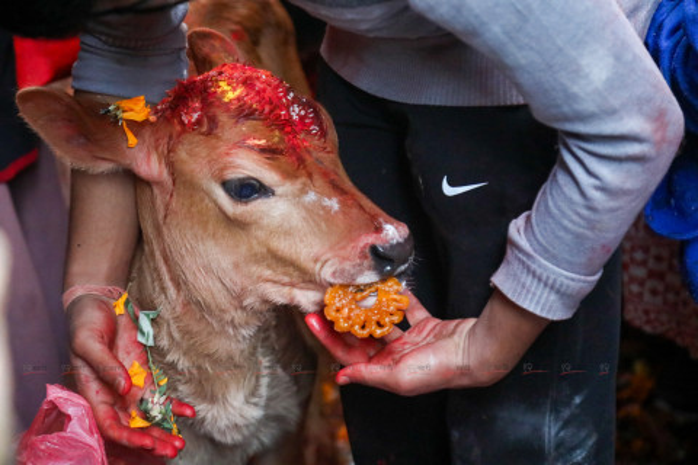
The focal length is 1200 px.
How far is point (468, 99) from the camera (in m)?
1.128
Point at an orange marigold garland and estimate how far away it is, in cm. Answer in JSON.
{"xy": [138, 374], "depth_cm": 120.4}
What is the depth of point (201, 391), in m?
1.297
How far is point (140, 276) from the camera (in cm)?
129.7
